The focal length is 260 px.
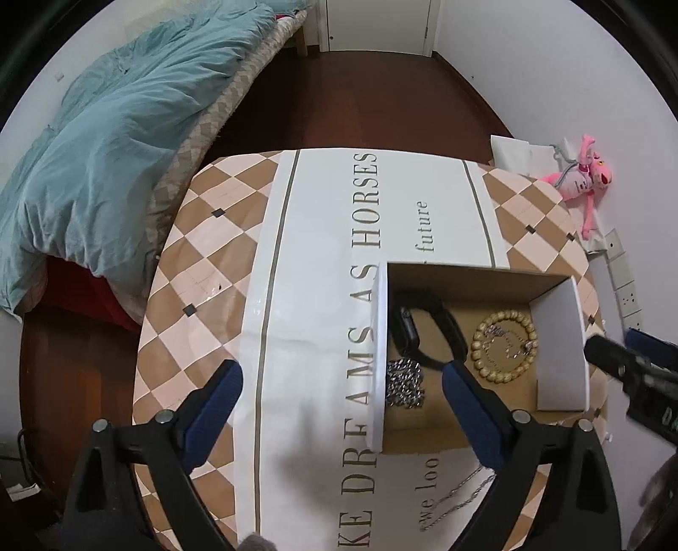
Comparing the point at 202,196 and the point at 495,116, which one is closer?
the point at 202,196

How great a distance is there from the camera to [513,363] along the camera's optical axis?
203 mm

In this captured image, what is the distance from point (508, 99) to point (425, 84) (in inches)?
24.18

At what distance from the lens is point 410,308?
225mm

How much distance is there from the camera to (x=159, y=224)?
0.322 metres

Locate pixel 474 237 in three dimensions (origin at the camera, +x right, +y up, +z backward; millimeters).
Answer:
(147, 56, -256)

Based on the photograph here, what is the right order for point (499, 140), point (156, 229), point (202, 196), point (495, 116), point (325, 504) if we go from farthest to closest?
1. point (495, 116)
2. point (499, 140)
3. point (156, 229)
4. point (202, 196)
5. point (325, 504)

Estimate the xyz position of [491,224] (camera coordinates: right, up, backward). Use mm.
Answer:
(177, 75, -263)

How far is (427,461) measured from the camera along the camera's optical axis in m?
0.178

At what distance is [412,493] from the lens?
0.167m

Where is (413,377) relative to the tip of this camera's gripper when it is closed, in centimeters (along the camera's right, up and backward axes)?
(6.0, -3.9, -7.1)

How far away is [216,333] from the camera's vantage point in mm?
222

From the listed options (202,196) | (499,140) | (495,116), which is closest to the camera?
(202,196)

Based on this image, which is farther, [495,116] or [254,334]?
[495,116]

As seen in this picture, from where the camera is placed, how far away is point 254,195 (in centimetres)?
28.1

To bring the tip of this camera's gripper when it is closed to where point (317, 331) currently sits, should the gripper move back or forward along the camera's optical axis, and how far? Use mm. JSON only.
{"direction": "forward", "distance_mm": 92}

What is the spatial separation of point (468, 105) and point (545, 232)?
4.707 feet

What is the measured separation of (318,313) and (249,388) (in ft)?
0.299

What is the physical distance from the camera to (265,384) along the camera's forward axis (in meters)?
0.206

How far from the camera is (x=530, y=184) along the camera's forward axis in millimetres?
291

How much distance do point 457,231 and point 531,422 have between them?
0.235 m

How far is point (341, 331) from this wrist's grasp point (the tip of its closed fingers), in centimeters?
9.2

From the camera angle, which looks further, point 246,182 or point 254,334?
point 246,182

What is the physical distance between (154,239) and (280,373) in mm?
284

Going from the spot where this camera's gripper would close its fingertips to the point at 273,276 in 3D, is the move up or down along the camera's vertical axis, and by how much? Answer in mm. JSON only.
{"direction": "up", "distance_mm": 46}

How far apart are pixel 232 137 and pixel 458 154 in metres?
1.040

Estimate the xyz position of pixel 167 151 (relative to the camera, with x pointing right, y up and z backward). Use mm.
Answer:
(-263, 207, -287)
